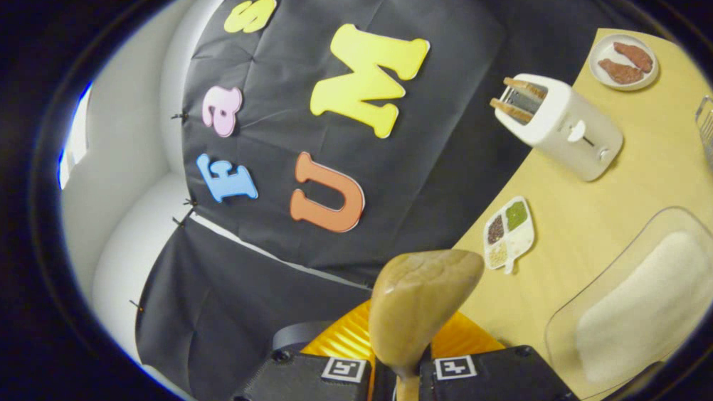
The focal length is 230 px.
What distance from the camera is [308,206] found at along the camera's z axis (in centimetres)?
89.7

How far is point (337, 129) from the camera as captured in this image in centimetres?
72.0

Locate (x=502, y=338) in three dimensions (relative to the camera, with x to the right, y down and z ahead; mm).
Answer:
(280, 324, 316)

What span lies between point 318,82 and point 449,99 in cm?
41.3

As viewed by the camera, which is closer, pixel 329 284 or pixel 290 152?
pixel 290 152

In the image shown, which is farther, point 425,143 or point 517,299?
point 425,143

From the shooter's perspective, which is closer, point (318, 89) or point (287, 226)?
point (318, 89)

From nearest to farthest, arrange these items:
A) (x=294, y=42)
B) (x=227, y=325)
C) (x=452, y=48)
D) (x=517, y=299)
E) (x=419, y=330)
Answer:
(x=419, y=330) < (x=517, y=299) < (x=452, y=48) < (x=294, y=42) < (x=227, y=325)

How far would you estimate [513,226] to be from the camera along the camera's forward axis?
0.437 meters

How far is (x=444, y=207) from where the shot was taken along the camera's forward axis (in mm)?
723

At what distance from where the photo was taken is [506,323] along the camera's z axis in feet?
1.090

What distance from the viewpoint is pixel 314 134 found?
2.468 feet

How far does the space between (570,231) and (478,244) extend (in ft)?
1.084

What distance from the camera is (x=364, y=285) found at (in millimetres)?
1054

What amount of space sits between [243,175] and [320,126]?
462 millimetres

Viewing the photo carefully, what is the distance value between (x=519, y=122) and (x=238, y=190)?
3.633 ft

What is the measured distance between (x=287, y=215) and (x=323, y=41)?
30.53 inches

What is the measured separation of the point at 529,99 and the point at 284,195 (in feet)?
2.917

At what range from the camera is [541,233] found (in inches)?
13.61

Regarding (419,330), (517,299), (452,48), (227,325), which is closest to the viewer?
(419,330)

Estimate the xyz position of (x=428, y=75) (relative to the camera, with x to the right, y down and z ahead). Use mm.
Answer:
(179, -393, 526)

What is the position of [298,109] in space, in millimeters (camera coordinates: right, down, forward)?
(-212, -352, 723)

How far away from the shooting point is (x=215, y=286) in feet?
3.325
